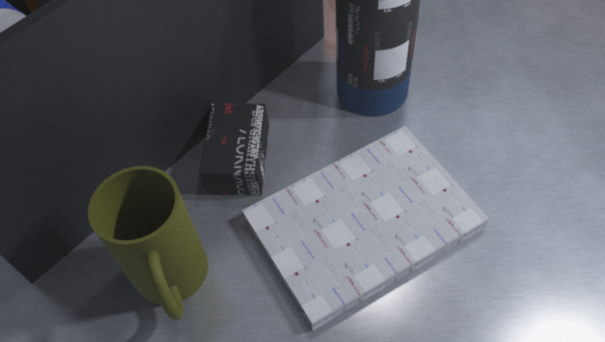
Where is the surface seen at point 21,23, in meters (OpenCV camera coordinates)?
(-0.184, -0.097, 0.385)

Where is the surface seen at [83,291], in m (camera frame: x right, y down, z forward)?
(-0.192, 0.106, 0.514)

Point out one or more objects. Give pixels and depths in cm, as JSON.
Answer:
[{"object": "box", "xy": [235, 149], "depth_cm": 54.5}, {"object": "mug", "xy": [138, 216], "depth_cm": 49.3}, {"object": "book", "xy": [362, 224], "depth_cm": 51.7}]

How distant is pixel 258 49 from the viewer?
23.31 inches

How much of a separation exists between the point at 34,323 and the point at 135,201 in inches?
5.56

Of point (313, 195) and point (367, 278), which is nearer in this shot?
point (367, 278)

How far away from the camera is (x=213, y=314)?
49.5cm

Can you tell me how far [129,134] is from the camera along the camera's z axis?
0.513 metres

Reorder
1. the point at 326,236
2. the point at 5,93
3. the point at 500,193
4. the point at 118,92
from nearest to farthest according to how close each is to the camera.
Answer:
1. the point at 5,93
2. the point at 118,92
3. the point at 326,236
4. the point at 500,193

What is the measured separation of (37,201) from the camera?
1.550 ft

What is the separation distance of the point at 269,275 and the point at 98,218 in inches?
6.10

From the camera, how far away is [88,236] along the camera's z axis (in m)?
0.544

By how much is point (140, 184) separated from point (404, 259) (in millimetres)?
226

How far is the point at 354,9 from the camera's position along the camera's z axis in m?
0.500

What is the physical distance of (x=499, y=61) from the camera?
0.640 meters

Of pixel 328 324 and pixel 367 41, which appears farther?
pixel 367 41

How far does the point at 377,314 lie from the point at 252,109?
0.227 metres

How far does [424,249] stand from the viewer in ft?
1.641
